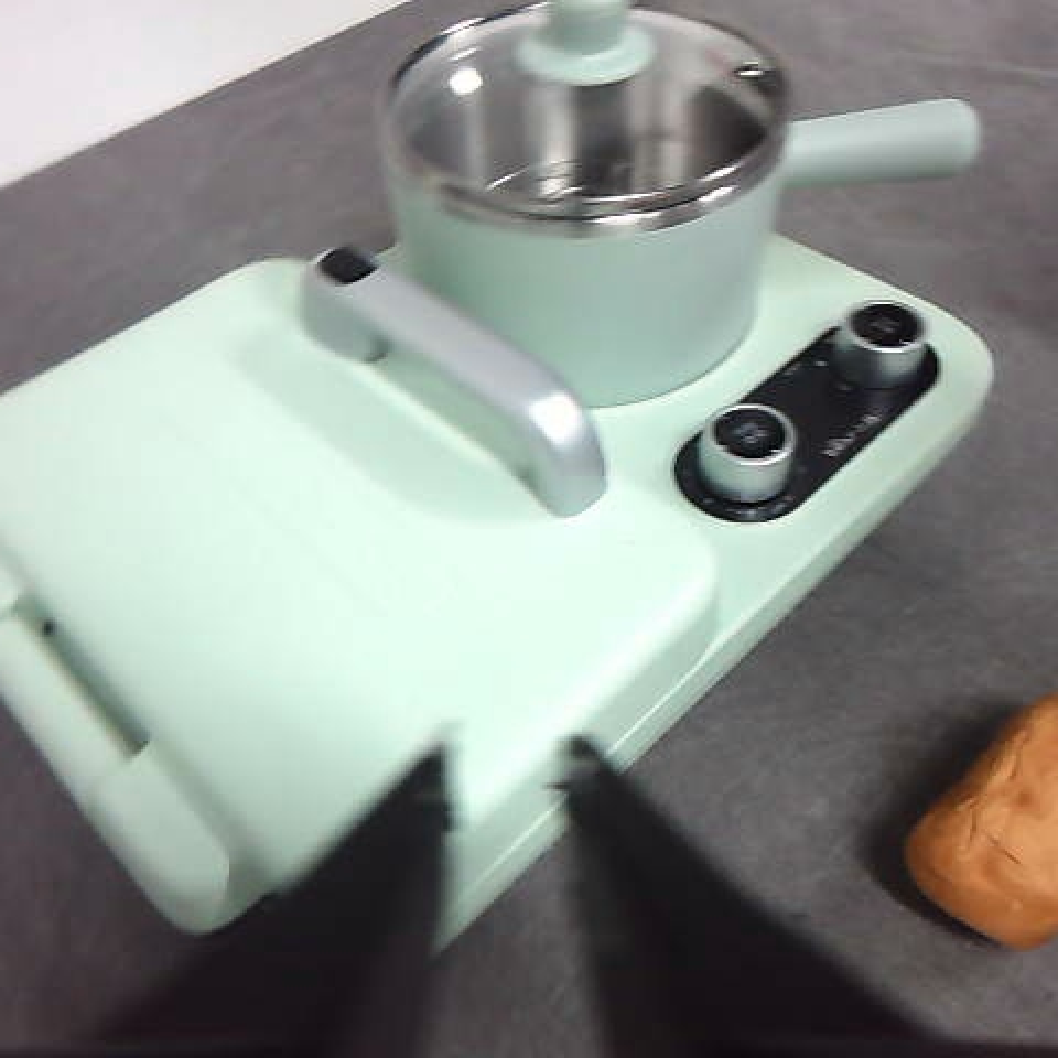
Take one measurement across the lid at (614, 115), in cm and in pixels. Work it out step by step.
True size ≈ 15.2 cm
Opposite edges: (382, 115), (785, 115)
Size in pixels = 785 - 382 = 403 px
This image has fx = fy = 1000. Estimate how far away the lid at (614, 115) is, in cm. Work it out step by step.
Distance from the camera = focal length · true size / size in pixels = 1000 · 15.2 / 403 = 37.7 cm
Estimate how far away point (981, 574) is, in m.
0.411
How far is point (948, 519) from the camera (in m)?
0.431
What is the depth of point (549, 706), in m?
0.289
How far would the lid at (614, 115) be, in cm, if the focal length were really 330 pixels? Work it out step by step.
Distance from the camera = focal length · true size / size in pixels = 330 · 15.2 / 403 = 12.4 cm
